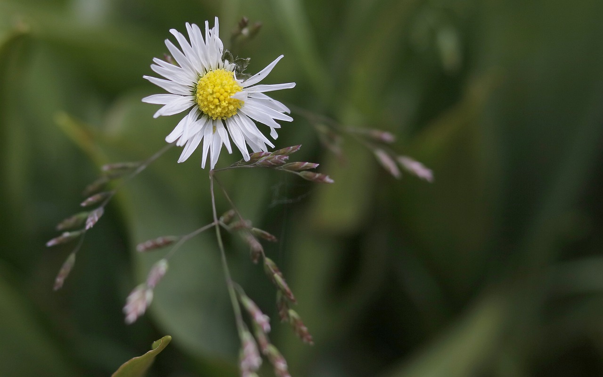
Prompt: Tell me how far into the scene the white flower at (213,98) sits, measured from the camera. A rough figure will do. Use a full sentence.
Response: The white flower at (213,98) has a depth from the camera of 10 centimetres.

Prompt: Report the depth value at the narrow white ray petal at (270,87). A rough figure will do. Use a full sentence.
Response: The camera sees the narrow white ray petal at (270,87) at a depth of 10 centimetres.

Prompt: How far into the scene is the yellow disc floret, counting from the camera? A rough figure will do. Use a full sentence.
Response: The range from the camera to the yellow disc floret is 10 centimetres.

